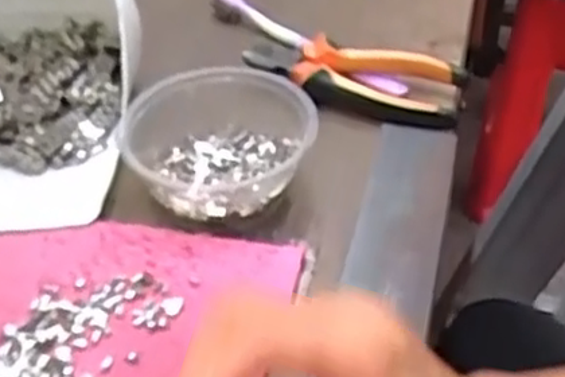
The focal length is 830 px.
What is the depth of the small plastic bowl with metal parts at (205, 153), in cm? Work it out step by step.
Edges: (116, 135), (317, 135)
Real size across the view ≈ 11.7 cm
Size in pixels = 317 - 116 = 201 px
Distance = focal length × real size / size in pixels = 830 × 11.7 / 201 = 48.3 cm
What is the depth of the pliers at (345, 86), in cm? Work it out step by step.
Edges: (241, 56), (453, 128)
Real size across the view ≈ 15.4 cm
Size in pixels = √((453 - 241)² + (128 - 56)²) = 224 px
Distance = focal length × real size / size in pixels = 830 × 15.4 / 224 = 57.1 cm
